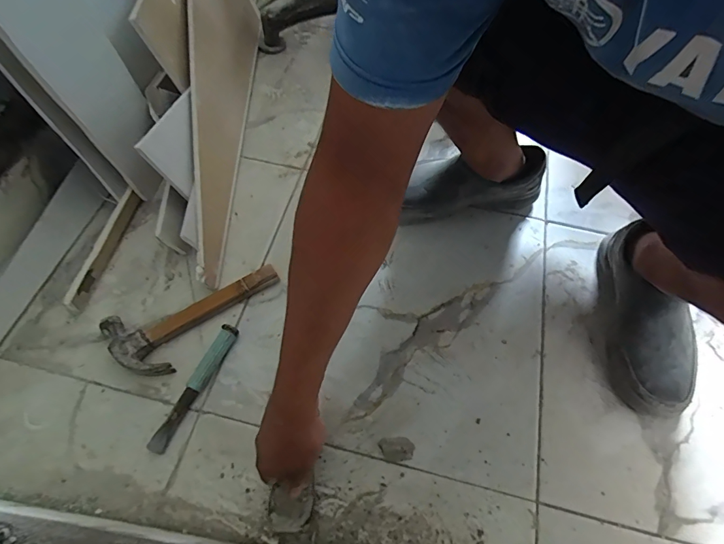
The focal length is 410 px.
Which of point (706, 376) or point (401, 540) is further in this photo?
point (706, 376)

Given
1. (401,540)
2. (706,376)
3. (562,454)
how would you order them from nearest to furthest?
(401,540), (562,454), (706,376)

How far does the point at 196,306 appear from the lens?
535 millimetres

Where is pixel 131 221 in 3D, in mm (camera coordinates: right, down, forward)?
(-345, -76, 611)

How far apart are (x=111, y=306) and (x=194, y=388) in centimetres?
17.5

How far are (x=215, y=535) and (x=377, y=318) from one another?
0.303m

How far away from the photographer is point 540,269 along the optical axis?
23.89 inches

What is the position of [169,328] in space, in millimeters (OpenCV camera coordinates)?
(-248, 73, 527)

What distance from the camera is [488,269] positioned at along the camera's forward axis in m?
0.601

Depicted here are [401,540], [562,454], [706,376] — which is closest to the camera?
[401,540]

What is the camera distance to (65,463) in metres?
0.460

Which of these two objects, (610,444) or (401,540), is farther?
(610,444)

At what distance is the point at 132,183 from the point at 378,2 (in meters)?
0.522

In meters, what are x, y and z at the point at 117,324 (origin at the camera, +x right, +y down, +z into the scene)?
(-0.312, 0.067, 0.522)

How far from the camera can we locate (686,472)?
48.4 cm

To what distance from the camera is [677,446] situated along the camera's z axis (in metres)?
0.496

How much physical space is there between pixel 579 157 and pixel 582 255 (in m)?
0.239

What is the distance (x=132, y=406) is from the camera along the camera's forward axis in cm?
49.5

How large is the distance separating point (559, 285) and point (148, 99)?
0.672 m

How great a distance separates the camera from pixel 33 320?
0.545 metres

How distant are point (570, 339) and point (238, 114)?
653 millimetres

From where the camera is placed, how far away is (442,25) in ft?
0.761

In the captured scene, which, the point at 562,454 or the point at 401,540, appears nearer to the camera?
the point at 401,540
